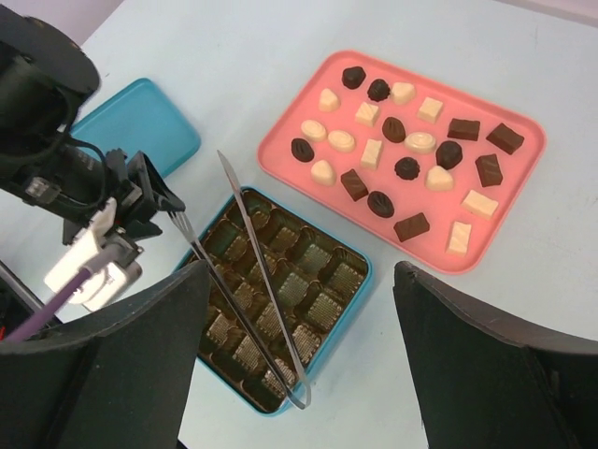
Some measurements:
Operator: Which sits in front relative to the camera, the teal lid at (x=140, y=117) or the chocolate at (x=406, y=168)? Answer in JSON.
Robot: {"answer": "chocolate"}
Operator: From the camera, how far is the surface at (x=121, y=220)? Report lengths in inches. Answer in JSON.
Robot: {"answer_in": 11.7}
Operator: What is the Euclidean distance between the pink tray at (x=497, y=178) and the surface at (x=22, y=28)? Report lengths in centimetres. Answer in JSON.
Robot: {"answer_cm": 43.9}
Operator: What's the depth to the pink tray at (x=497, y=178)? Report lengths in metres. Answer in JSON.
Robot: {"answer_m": 0.412}
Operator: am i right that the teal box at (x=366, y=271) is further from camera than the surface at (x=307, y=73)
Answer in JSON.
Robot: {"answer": false}
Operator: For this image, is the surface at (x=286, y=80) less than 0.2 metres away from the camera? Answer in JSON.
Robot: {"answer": false}
